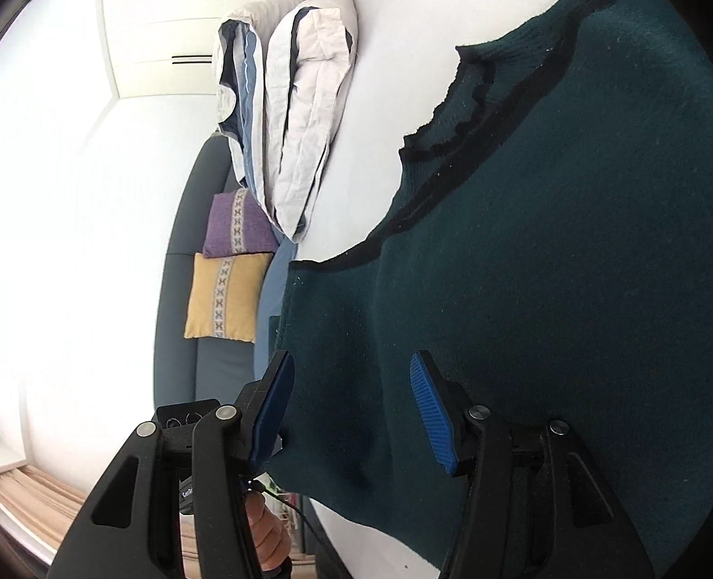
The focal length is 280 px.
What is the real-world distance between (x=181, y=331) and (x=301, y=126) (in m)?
1.287

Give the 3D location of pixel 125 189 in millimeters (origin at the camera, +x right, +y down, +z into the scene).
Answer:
(-1697, -738, 1502)

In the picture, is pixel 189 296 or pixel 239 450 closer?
pixel 239 450

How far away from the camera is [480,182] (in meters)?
0.142

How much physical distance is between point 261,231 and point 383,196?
1.144 meters

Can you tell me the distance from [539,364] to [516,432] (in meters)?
0.041

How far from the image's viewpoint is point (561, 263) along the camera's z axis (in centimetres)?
9.5

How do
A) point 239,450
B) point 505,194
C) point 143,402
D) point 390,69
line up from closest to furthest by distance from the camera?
1. point 239,450
2. point 505,194
3. point 390,69
4. point 143,402

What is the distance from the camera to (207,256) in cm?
135.3

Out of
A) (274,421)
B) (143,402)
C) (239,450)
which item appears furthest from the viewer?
(143,402)

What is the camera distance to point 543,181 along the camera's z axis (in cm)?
10.2

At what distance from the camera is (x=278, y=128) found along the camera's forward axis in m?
0.578

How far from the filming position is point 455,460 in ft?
0.217

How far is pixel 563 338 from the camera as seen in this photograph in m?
0.092

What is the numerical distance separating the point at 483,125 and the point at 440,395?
0.147 m

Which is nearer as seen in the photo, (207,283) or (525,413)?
(525,413)

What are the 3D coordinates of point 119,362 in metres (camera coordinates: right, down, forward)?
(-1.436, 0.452, 1.257)

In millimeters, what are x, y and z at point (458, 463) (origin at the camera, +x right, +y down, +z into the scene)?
(28, 48, 65)

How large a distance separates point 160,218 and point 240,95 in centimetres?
144.5

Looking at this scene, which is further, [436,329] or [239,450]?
[436,329]

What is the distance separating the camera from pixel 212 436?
0.065m

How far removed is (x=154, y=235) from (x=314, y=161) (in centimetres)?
154.0

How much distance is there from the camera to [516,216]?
0.383 ft
